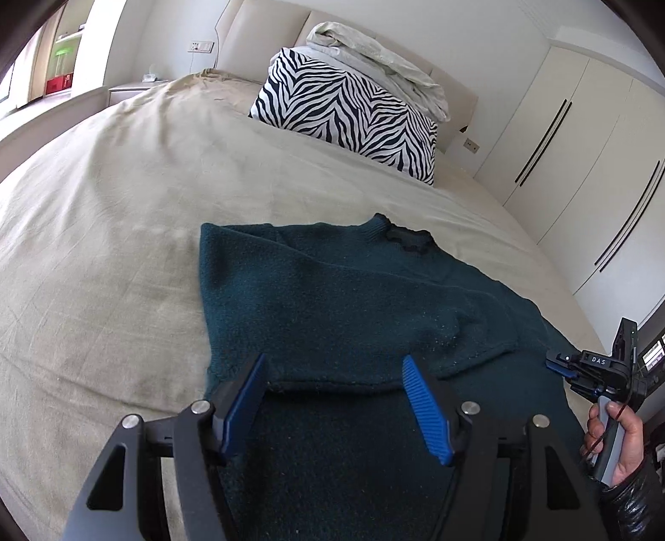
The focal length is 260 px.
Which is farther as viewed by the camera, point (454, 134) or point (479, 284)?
point (454, 134)

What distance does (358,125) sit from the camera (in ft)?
2.154

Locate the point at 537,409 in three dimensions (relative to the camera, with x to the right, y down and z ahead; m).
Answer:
(0.255, 0.167, 0.213)

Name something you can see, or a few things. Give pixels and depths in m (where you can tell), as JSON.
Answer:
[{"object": "zebra-striped pillow", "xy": [351, 116], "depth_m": 0.643}, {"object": "dark teal knit sweater", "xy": [333, 299], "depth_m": 0.220}, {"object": "crumpled pale sheet", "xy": [376, 64], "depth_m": 0.703}, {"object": "beige bed", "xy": [99, 247]}]

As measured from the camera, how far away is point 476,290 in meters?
0.347

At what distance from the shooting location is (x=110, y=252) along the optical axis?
0.500ft

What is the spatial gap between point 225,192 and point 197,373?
214mm

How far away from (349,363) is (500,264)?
19.74 inches

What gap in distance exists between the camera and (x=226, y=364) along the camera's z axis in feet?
0.451

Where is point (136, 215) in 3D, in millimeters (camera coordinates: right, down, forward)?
(-184, -55, 191)

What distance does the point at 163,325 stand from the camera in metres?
0.141

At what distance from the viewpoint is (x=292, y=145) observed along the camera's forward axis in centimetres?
49.2

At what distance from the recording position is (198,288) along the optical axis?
0.570 ft

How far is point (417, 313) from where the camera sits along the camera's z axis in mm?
252

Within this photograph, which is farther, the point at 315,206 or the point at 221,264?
the point at 315,206

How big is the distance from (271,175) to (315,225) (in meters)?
0.131

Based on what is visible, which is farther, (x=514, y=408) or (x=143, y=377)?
(x=514, y=408)

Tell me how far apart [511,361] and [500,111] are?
247.7cm
